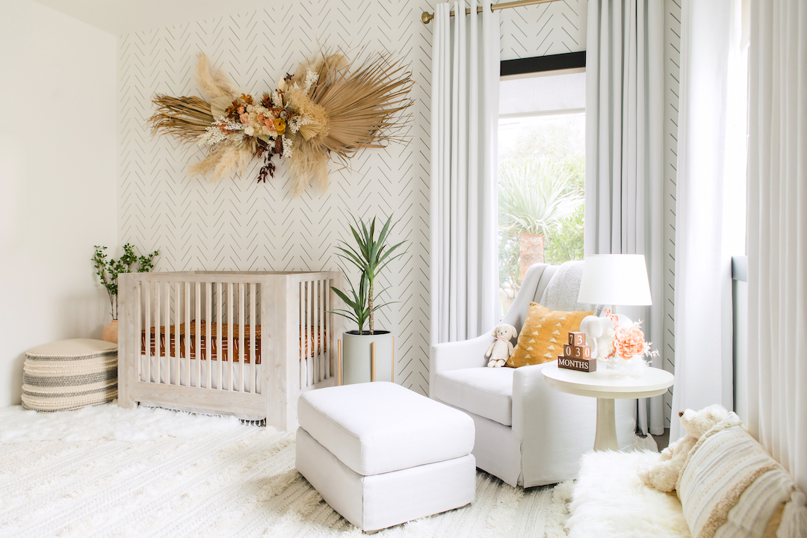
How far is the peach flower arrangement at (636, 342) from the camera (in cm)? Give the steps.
Edge pixels: (615, 351), (657, 351)
True size: about 14.6 cm
Size in pixels = 657 - 615 = 42 px
Focal length: about 500 px
Depth = focal length * true size / size in pixels = 500 * 14.6 / 42 = 173.8 cm
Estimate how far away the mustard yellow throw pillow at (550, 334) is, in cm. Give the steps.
Edge pixels: (506, 364), (594, 312)
True size: about 44.3 cm
Size in pixels = sqrt((594 - 506)^2 + (364 - 312)^2) = 102 px
Depth = focal length * true size / size in pixels = 500 * 44.3 / 102 = 217.2 cm
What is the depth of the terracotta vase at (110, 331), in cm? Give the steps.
Edge pixels: (115, 319), (115, 343)
True size: about 16.3 cm
Size in pixels = 343 - 319 = 24 px
Depth = focal length * true size / size in pixels = 500 * 16.3 / 24 = 339.6 cm
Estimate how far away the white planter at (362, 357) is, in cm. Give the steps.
Edge pixels: (367, 330), (367, 382)
True size: about 28.0 cm
Size in pixels = 382 - 330 = 52 px
Depth = focal length * true size / size in pixels = 500 * 28.0 / 52 = 269.2 cm
